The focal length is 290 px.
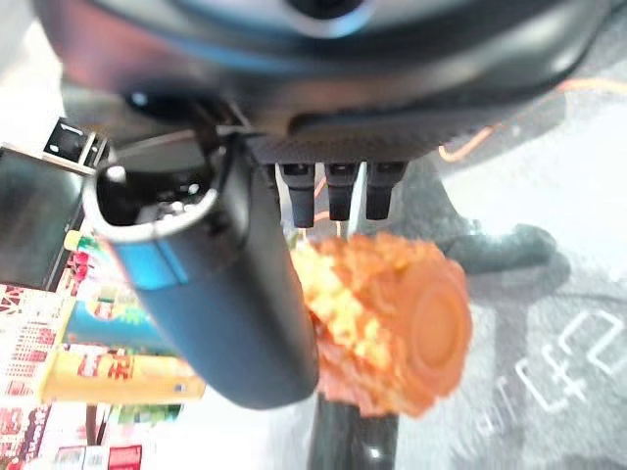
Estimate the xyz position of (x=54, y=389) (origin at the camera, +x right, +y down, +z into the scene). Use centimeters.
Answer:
(-29.8, 16.7, 33.8)

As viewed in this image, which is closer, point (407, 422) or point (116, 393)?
point (407, 422)

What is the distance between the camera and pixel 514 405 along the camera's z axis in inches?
5.79

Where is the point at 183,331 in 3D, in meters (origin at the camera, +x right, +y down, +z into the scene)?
(-0.027, 0.018, 0.062)

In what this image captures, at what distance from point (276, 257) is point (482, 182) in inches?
7.42

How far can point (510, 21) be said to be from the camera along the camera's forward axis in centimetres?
4.1

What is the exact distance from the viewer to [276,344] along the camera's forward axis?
7.7 cm

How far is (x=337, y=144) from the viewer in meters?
0.071

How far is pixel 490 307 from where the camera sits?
17.1 centimetres

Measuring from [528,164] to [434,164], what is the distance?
0.074 m

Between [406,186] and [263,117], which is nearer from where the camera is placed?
[263,117]

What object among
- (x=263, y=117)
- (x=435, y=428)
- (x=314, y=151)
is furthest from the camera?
(x=435, y=428)

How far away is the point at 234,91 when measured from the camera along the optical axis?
4.8 centimetres

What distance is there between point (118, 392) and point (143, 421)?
0.411ft

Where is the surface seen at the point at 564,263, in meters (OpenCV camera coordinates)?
(0.126, 0.010, 0.148)

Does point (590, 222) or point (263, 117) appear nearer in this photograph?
point (263, 117)

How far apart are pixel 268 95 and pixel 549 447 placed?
18.2cm

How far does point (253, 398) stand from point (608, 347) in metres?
0.150

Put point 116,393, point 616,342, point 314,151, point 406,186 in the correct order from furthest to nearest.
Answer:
point 116,393
point 406,186
point 616,342
point 314,151

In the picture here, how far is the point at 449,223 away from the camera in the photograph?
0.214 meters

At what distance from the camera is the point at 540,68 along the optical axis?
0.150 feet

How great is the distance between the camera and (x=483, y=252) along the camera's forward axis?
0.613 ft

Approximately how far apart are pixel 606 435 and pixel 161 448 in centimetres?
63.2
